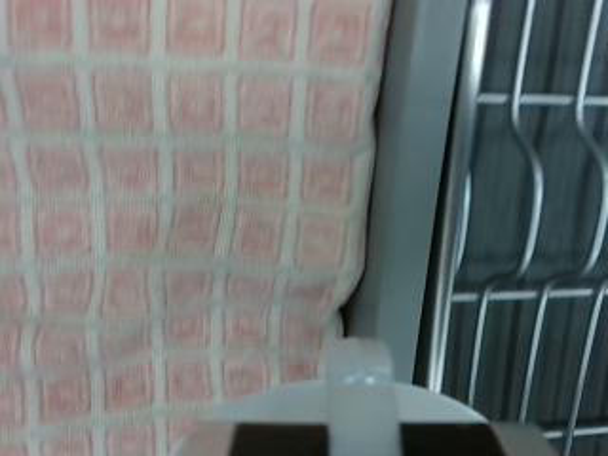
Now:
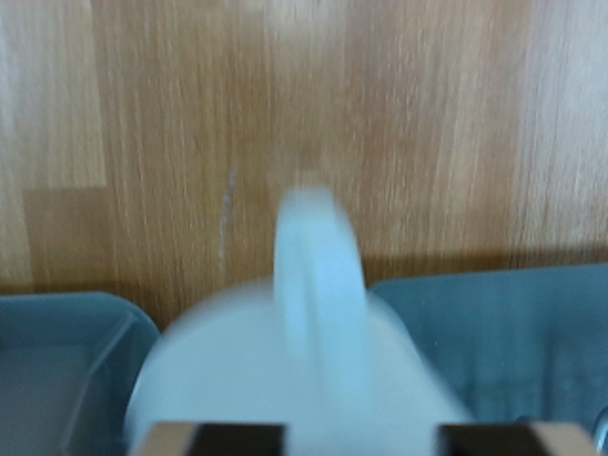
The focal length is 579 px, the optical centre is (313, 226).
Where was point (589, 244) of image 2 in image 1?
out of view
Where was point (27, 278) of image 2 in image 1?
out of view
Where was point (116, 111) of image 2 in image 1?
out of view
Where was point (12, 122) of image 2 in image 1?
out of view
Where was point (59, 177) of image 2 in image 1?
out of view
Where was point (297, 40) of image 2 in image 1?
out of view
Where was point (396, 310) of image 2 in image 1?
out of view
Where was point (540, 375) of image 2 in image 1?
out of view
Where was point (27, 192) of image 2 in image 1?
out of view
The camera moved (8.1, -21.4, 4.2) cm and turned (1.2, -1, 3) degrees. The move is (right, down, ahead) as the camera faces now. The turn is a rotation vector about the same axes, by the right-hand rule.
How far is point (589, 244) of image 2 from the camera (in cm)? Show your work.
Match in image 1: out of view, so can't triangulate
Depth ~ 23.3 cm
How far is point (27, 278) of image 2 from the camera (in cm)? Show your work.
Match in image 1: out of view, so can't triangulate
Depth ~ 20.2 cm
